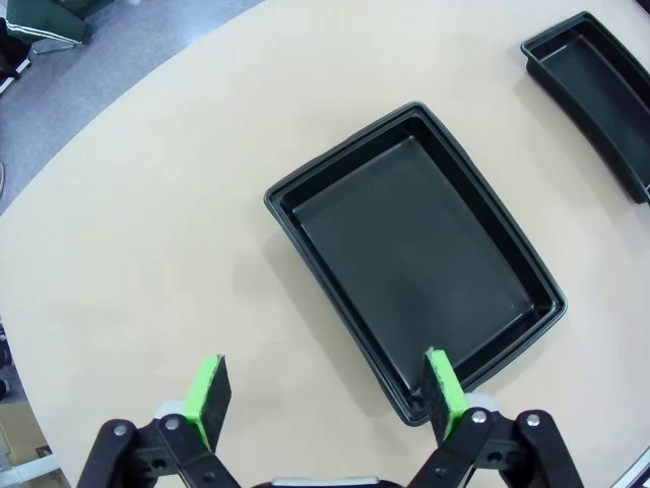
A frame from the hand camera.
Q: Roughly how far is point (567, 80) from point (36, 290) in the actual scene?
[a] 57.8 centimetres
[b] 115.0 centimetres
A: a
Q: Does point (352, 218) or point (36, 200) sit farther from the camera?
[a] point (36, 200)
[b] point (352, 218)
A: a
Q: In three-dimensional space, how far apart are point (352, 218) and point (445, 347)?
[a] 11.7 centimetres
[b] 23.9 centimetres
A: a
Q: distance from camera to point (84, 440)?
[a] 12.9 centimetres
[b] 53.6 centimetres
[c] 26.3 centimetres
A: c
Q: So how far is point (84, 440) from point (36, 200)?
[a] 42.9 centimetres
[b] 26.2 centimetres
[c] 70.3 centimetres
A: b
Q: Where along the depth axis is point (36, 290), counting from the camera?
[a] 13.9 centimetres
[b] 29.7 centimetres
A: b
Q: Tell me the distance from the camera to point (445, 347).
[a] 24.6 centimetres
[b] 12.3 centimetres
A: a
Q: Distance of point (567, 80) from the lens?
[a] 27.4 centimetres
[b] 46.0 centimetres
[c] 77.3 centimetres
A: a
